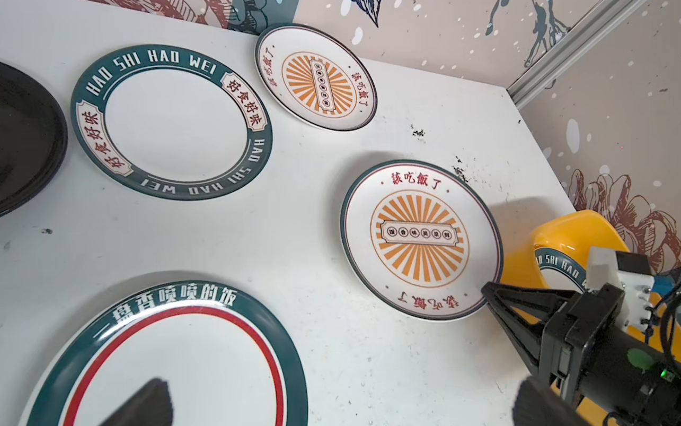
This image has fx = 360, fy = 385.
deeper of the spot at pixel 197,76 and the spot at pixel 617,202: The spot at pixel 617,202.
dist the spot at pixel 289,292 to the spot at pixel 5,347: 20 cm.
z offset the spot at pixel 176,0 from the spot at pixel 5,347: 19 cm.
